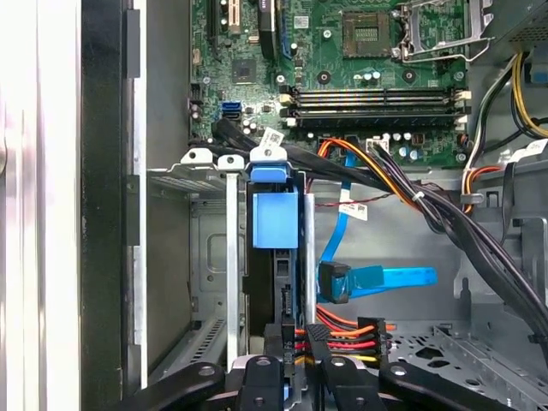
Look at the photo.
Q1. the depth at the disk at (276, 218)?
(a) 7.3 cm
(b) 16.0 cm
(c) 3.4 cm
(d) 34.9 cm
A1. (b)

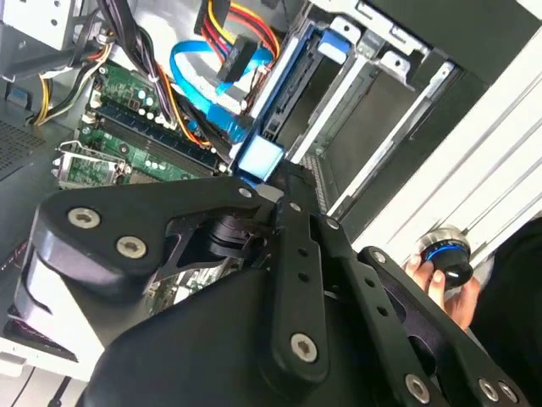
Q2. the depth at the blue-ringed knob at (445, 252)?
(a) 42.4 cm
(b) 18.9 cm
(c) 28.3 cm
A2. (a)

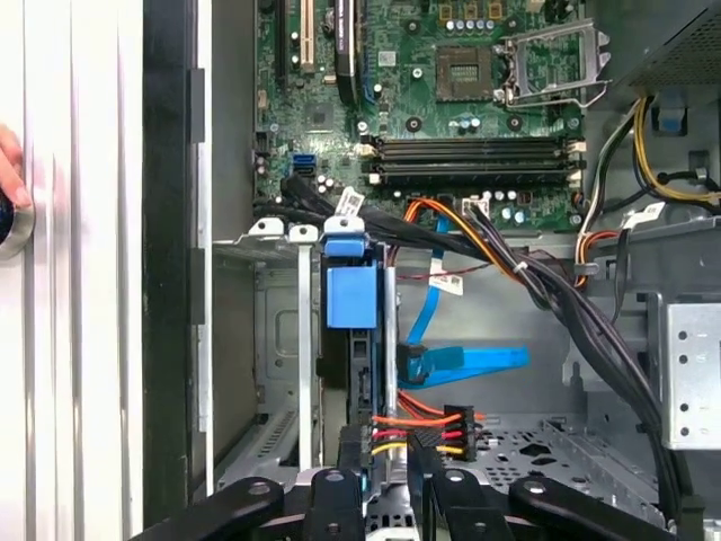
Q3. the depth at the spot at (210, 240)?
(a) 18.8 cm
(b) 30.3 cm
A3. (a)

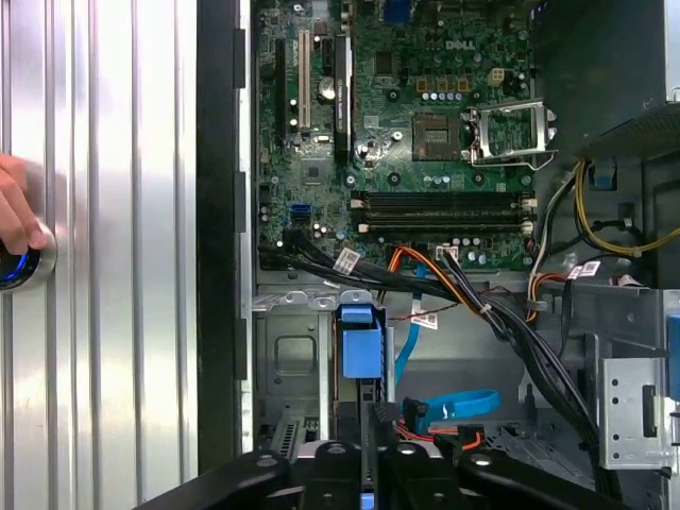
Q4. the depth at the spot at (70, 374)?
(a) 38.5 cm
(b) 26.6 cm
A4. (a)

